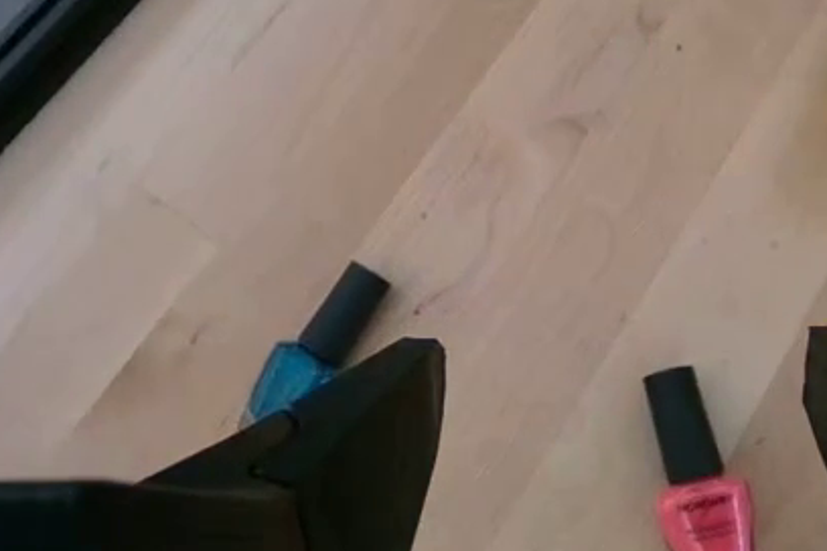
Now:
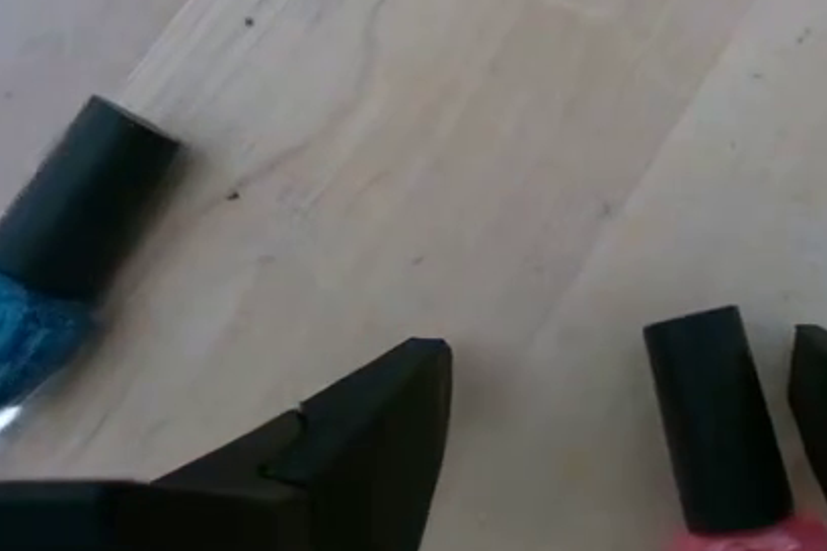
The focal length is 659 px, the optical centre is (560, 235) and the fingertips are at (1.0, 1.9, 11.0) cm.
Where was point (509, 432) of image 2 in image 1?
[571, 447]
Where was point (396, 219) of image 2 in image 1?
[506, 325]
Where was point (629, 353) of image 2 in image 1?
[636, 397]
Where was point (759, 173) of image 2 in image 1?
[706, 295]
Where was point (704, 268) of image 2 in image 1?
[676, 348]
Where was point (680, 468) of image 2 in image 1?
[664, 456]
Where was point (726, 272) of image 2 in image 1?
[689, 350]
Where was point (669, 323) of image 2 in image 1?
[656, 374]
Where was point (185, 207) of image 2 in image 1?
[392, 318]
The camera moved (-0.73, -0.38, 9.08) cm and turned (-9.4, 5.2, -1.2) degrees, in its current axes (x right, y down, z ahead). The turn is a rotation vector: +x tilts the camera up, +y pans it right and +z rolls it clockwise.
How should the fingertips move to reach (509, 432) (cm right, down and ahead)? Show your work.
In image 1: (571, 447)
Lens distortion: small
Corrected for the turn = (571, 447) rotated by (9.4, -5.2, 1.2) degrees = (509, 333)
Disparity in y = 333 - 432 = -99 px
Pixels from centre = 333 - 235 = 98 px
Depth = (focal length · move down - pixels from centre · move ahead) / disparity = (659 · (-0.38) - 98 · 9.08) / (-99) = (-250.42 - 889.84) / (-99) = -1140.26 / (-99) = 11.5 cm
Right of the camera = (x - centre x) · depth / focal length = (509 - 560) · 11.5 / 659 = -0.9 cm
Down from the camera = (y - centre y) · depth / focal length = (432 - 235) · 11.5 / 659 = 3.4 cm
From the fingertips = (right, down, depth) - fingertips = (-0.9, 3.4, 11.5) - (1.0, 1.9, 11.0) = (-1.9, 1.5, 0.5) cm
Between the fingers? maybe
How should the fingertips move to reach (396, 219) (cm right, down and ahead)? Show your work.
In image 1: (506, 325)
Lens distortion: small
Corrected for the turn = (506, 325) rotated by (9.4, -5.2, 1.2) degrees = (445, 215)
Disparity in x = 445 - 396 = 49 px
Pixels from centre = 445 - 560 = -115 px
Depth = (focal length · move right - pixels from centre · move ahead) / disparity = (659 · (-0.73) - (-115) · 9.08) / 49 = (-481.07 - (-1044.2)) / 49 = 563.13 / 49 = 11.5 cm
Right of the camera = (x - centre x) · depth / focal length = (396 - 560) · 11.5 / 659 = -2.9 cm
Down from the camera = (y - centre y) · depth / focal length = (219 - 235) · 11.5 / 659 = -0.3 cm
From the fingertips = (right, down, depth) - fingertips = (-2.9, -0.3, 11.5) - (1.0, 1.9, 11.0) = (-3.9, -2.2, 0.5) cm
Between the fingers? no
